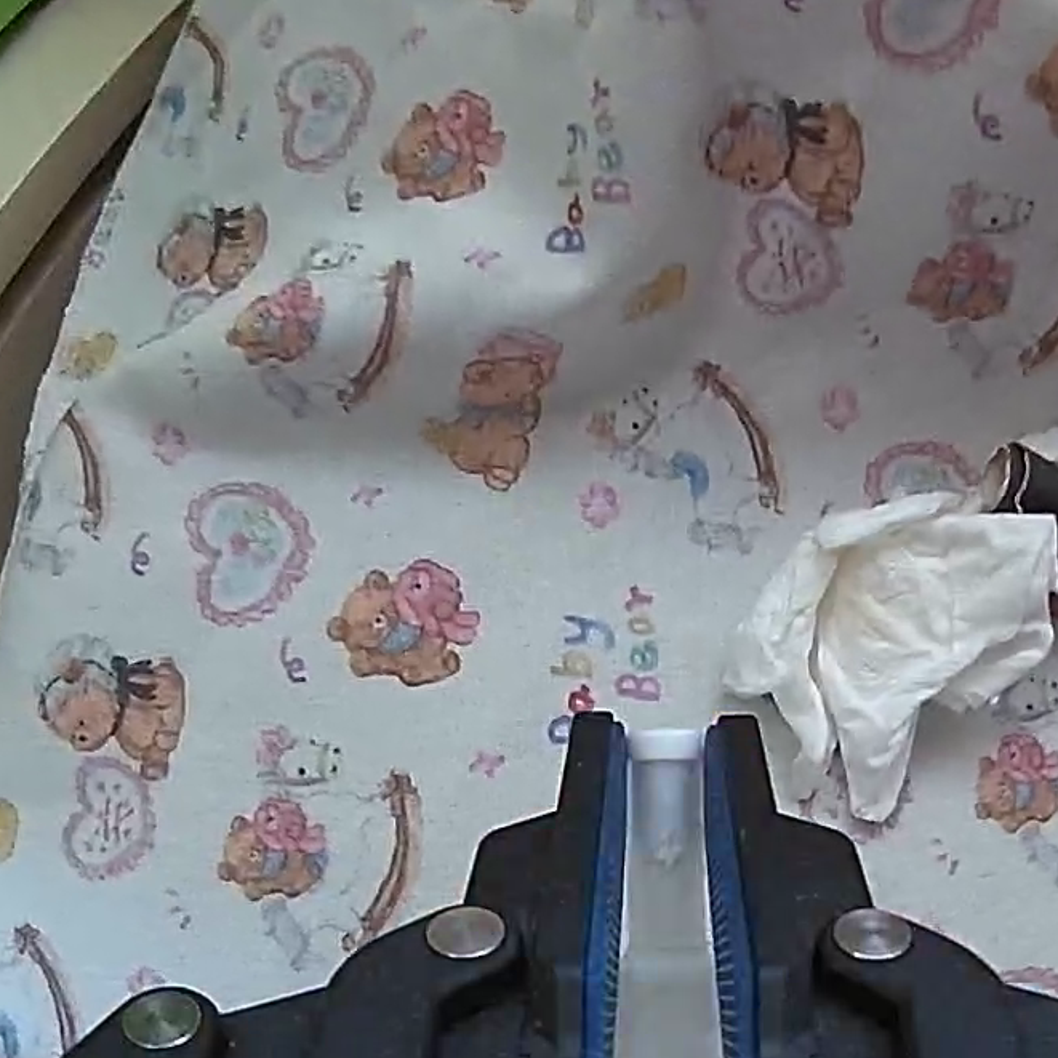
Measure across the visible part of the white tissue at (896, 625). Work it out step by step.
Real size ≈ 6.3 cm
Edge pixels: (794, 731), (1005, 513)
Size in pixels = √((1005 − 794)² + (731 − 513)²) = 303 px
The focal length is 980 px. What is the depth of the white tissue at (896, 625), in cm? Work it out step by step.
Depth = focal length × real size / size in pixels = 980 × 6.3 / 303 = 20.4 cm
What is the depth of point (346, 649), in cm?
21.2
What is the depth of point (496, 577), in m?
0.22
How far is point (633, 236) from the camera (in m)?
0.21
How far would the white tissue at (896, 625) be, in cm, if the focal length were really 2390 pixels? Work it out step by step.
Depth = focal length × real size / size in pixels = 2390 × 6.3 / 303 = 49.7 cm
